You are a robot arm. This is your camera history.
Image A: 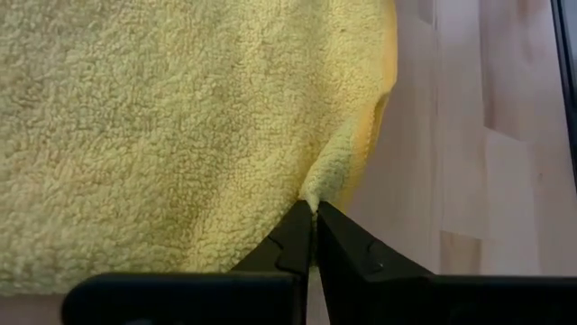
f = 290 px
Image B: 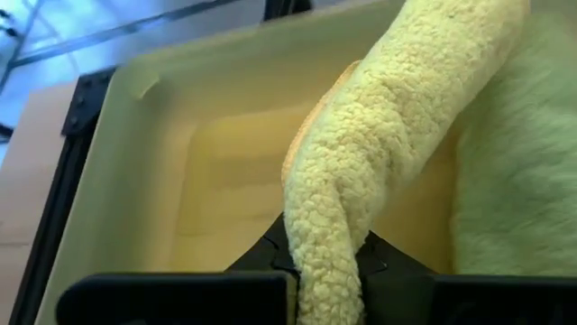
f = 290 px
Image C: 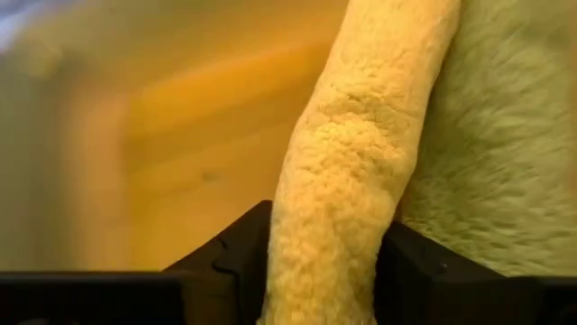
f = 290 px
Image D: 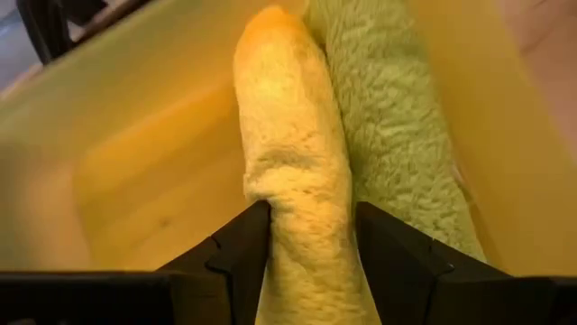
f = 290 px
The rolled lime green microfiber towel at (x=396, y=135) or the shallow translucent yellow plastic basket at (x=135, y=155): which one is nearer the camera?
Looks like the rolled lime green microfiber towel.
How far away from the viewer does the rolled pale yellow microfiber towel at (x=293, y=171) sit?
Roughly 102 millimeters.
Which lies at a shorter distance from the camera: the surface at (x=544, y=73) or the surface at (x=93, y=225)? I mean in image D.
The nearer one is the surface at (x=544, y=73).
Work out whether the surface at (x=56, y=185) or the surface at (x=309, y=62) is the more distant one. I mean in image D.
It's the surface at (x=56, y=185).
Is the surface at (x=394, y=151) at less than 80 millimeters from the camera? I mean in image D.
No
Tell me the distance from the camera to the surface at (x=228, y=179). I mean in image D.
Estimated at 168 millimeters.
